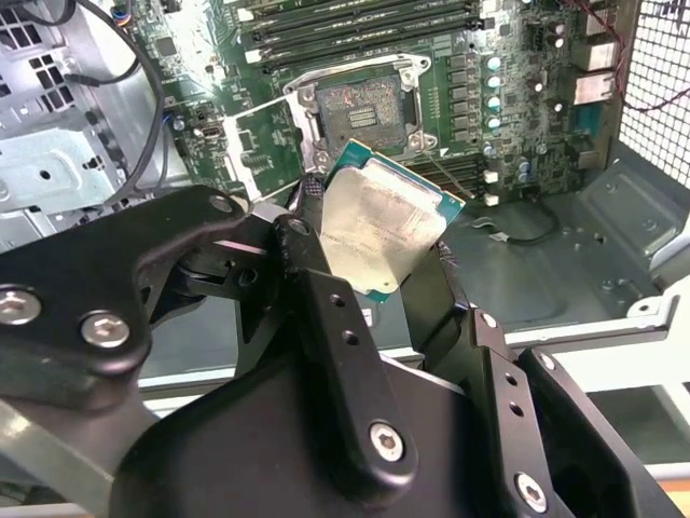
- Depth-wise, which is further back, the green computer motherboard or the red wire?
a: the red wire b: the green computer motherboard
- b
